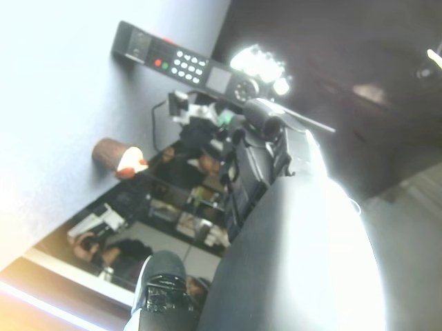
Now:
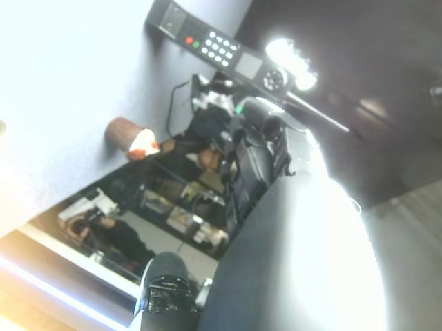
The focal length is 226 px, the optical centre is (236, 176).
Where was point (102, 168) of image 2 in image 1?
[95, 189]
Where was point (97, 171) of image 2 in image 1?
[90, 193]
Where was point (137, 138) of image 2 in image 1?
[124, 158]
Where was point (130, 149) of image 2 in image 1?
[119, 169]
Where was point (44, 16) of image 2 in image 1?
[6, 56]
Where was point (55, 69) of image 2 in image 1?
[27, 104]
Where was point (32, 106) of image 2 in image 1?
[10, 143]
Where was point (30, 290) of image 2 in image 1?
[39, 316]
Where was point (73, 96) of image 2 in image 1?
[51, 126]
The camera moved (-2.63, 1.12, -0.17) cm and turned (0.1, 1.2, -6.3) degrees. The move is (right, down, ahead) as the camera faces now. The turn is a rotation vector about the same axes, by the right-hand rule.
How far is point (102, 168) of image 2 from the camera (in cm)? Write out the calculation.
In image 1: (95, 189)
Lens distortion: small
Corrected for the turn = (95, 189) rotated by (-0.1, -1.2, 6.3) degrees = (88, 174)
Disparity in x = 88 - 102 = -14 px
Pixels from centre = 88 - 236 = -148 px
Depth = (focal length × move right - pixels from centre × move ahead) / disparity = (226 × (-2.63) - (-148) × (-0.17)) / (-14) = (-594.38 - 25.16) / (-14) = -619.54 / (-14) = 44.3 cm
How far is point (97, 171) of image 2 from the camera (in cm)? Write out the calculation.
In image 1: (90, 193)
Lens distortion: small
Corrected for the turn = (90, 193) rotated by (-0.1, -1.2, 6.3) degrees = (82, 177)
Disparity in x = 82 - 97 = -15 px
Pixels from centre = 82 - 236 = -154 px
Depth = (focal length × move right - pixels from centre × move ahead) / disparity = (226 × (-2.63) - (-154) × (-0.17)) / (-15) = (-594.38 - 26.18) / (-15) = -620.56 / (-15) = 41.4 cm
